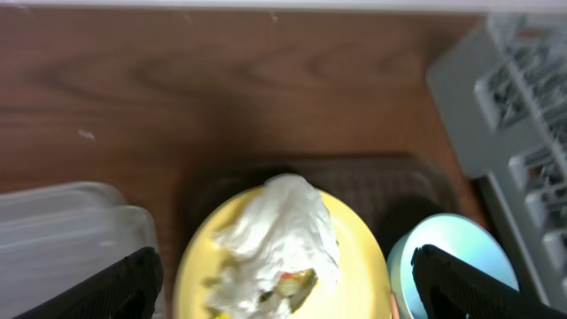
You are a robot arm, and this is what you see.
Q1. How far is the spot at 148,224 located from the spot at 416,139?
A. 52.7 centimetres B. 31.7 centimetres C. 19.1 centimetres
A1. B

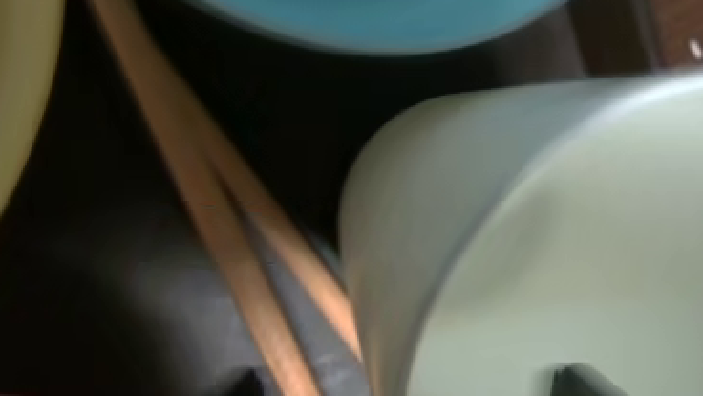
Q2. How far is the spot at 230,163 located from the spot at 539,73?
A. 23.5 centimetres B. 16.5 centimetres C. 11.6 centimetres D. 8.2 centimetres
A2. D

